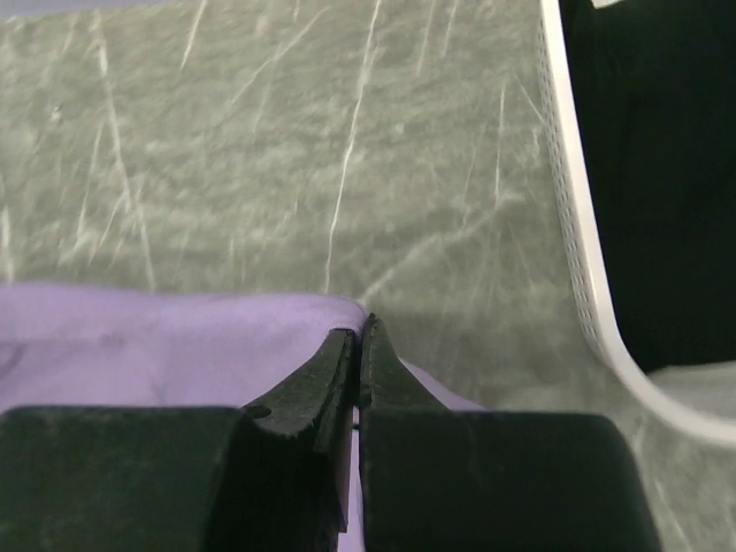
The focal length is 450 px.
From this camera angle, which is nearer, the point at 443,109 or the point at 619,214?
the point at 619,214

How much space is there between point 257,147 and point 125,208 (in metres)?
0.11

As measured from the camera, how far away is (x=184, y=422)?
0.110 ft

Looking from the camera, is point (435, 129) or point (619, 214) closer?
point (619, 214)

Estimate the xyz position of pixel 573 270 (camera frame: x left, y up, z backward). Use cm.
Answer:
(-13.8, 0.2, -31.7)

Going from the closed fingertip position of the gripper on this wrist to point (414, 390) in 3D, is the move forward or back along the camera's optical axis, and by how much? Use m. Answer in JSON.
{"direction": "back", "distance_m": 0.062}

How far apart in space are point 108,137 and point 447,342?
1.019 ft

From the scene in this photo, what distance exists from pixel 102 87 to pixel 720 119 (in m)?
0.47

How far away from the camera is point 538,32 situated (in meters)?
0.36

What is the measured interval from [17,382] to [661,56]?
0.52m

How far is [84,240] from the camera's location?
346mm

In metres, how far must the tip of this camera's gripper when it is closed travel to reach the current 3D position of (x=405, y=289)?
0.19

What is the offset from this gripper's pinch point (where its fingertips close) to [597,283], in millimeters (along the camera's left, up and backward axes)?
(-124, 13, -94)

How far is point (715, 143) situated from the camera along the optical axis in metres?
0.31

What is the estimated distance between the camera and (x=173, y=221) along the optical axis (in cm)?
34.6

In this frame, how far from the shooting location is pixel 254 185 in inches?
13.72

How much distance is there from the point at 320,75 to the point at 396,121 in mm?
73

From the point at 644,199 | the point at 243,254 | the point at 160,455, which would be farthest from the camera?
the point at 243,254

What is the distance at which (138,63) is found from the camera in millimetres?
367

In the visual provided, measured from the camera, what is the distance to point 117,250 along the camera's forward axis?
1.129ft

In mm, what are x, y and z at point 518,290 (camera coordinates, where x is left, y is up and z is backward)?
(-103, -12, -331)

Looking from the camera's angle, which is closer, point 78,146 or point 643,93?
point 643,93

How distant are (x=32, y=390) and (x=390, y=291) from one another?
0.27 metres

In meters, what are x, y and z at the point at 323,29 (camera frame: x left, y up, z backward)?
(0.044, 0.199, -0.366)

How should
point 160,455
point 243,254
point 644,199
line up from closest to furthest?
point 160,455 < point 644,199 < point 243,254

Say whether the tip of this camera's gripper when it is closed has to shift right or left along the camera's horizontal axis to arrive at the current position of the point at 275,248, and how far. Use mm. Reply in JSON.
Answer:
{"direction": "left", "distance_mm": 71}

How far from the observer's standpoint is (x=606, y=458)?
0.104 feet
